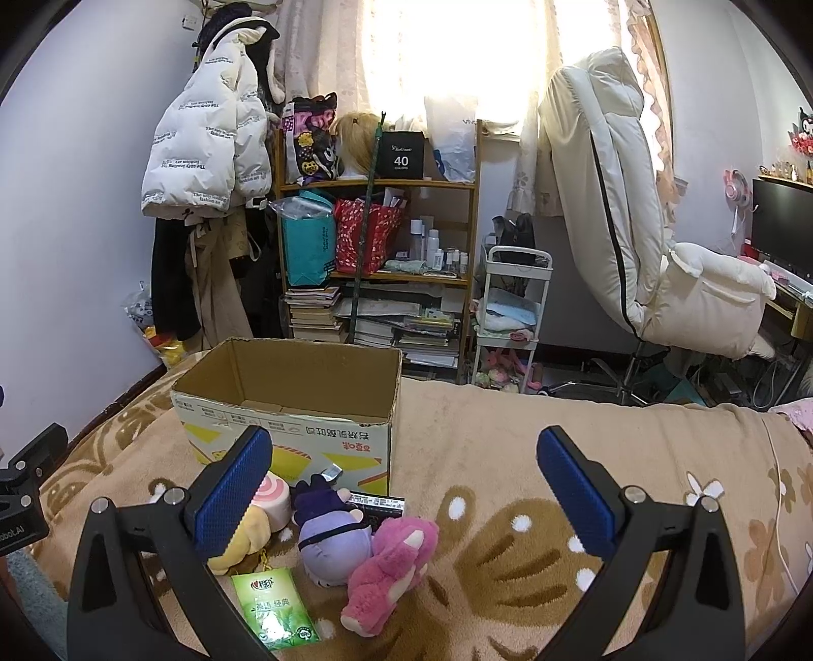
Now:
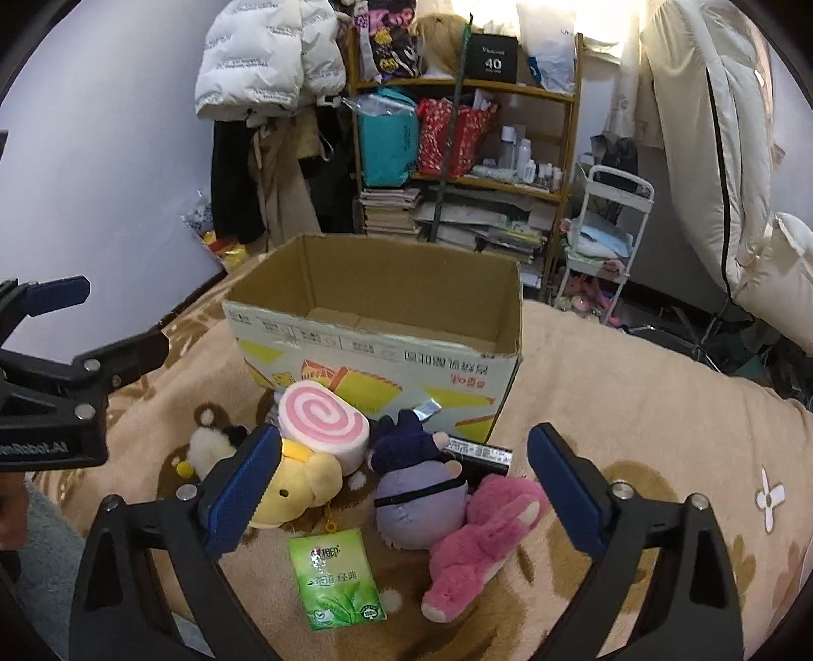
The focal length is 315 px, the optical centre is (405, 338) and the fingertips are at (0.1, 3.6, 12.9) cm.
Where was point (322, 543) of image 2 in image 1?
[259, 577]
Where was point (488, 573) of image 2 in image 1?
[392, 591]
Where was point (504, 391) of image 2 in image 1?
[387, 452]
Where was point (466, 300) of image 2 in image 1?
[365, 386]
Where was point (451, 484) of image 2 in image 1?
[355, 526]
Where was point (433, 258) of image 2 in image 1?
[335, 354]
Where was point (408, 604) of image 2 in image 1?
[339, 630]
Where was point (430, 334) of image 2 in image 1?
[327, 413]
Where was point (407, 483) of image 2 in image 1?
[320, 527]
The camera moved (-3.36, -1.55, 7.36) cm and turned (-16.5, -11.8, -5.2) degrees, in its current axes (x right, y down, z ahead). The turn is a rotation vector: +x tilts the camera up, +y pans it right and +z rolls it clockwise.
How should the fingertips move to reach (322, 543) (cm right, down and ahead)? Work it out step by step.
Match in image 1: (259, 577)
Lens distortion: too large to triangulate
Depth ≈ 17.5 cm
Right of the camera ≈ -5.6 cm
Down from the camera ≈ 13.9 cm
Offset = (right, down, depth) - fingertips = (-5.6, 13.9, 17.5) - (0.1, 3.6, 12.9) = (-5.7, 10.3, 4.6) cm
Between the fingers? no
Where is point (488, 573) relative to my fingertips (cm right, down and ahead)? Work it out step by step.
Match in image 1: (392, 591)
Lens distortion: large, but it mostly cancels out here
Corrected for the turn = (392, 591) rotated by (16.5, 11.8, 5.2) degrees = (439, 469)
Shift in y = 469 - 573 = -104 px
Pixels from centre = 469 - 338 = 131 px
Depth = (focal length · move down - pixels from centre · move ahead) / shift = (315 · (-1.55) - 131 · 7.36) / (-104) = (-488.25 - 964.16) / (-104) = -1452.41 / (-104) = 14.0 cm
Right of the camera ≈ 4.8 cm
Down from the camera ≈ 13.7 cm
Offset = (right, down, depth) - fingertips = (4.8, 13.7, 14.0) - (0.1, 3.6, 12.9) = (4.7, 10.1, 1.1) cm
Between the fingers? no
